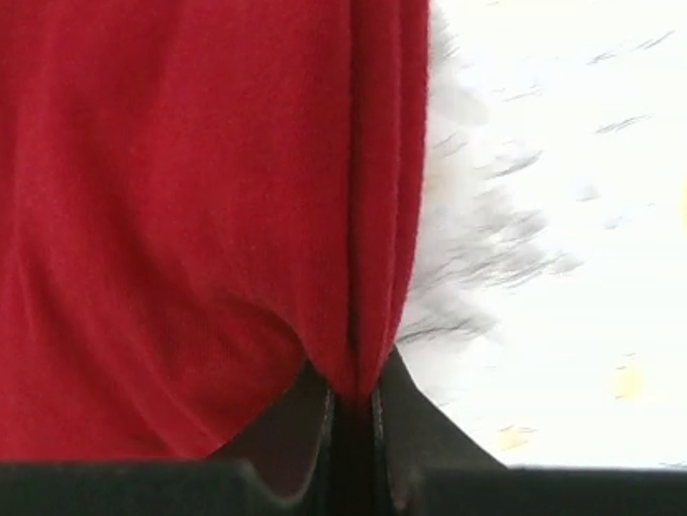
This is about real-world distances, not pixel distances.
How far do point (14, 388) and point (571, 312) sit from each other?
0.553ft

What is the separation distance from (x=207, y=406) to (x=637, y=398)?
0.14m

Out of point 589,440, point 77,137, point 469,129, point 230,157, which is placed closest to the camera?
point 230,157

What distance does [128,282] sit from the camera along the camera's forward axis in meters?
0.16

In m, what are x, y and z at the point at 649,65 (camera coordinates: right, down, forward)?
(0.089, -0.056, 0.186)

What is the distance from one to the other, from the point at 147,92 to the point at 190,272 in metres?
0.05

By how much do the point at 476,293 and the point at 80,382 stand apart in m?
0.12

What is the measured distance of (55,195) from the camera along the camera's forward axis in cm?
17.2

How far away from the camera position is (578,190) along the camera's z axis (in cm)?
19.5

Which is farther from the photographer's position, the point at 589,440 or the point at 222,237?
the point at 589,440

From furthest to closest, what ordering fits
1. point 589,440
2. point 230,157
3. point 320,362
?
point 589,440, point 230,157, point 320,362

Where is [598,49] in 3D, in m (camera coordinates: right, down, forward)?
(0.073, -0.060, 0.186)

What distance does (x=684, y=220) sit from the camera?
19.6 centimetres

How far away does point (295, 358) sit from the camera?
5.77 inches

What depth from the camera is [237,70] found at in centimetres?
14.5

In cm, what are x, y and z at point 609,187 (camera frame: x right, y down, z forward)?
(8.0, -2.1, 19.5)

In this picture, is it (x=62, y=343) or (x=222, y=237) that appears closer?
(x=222, y=237)

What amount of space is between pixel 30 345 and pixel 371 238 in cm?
11.6

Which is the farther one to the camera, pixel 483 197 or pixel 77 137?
pixel 483 197

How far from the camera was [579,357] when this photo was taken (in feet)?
0.68

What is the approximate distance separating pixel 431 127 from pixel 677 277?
9.0cm

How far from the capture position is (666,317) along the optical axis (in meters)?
0.20

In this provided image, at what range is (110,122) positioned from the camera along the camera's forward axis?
169 millimetres
